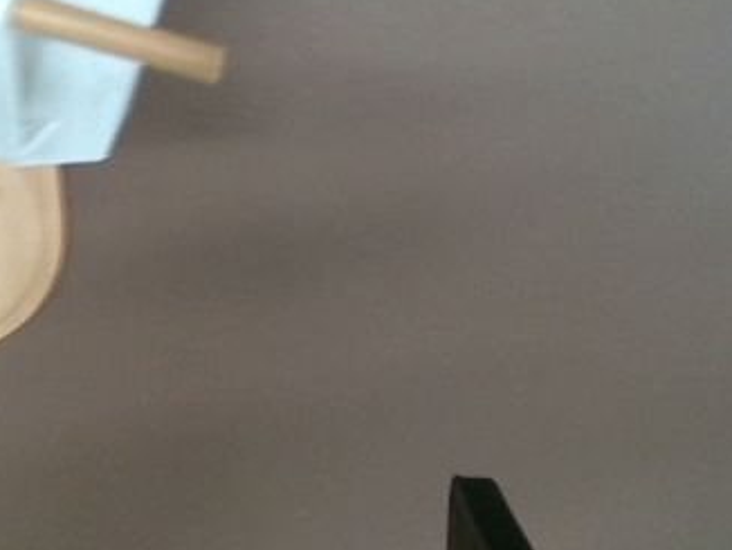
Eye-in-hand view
What's the extra depth of point <645, 508> beyond point <483, 162>? [cm] Number only. 14
Is the camera more than 100 centimeters away from point <452, 236>? No.
From where this photo was taken, how far away is point <306, 277>? [cm] Number only. 56
Less than 40 centimeters between the lens and point <647, 530>? No.
Straight-line distance, point <483, 162> to point <306, 277>? [cm] Number only. 14
Point <429, 277> closer than 40 centimeters to the lens? No.
What distance is point <528, 378> from the camera at? [cm] Number only. 66
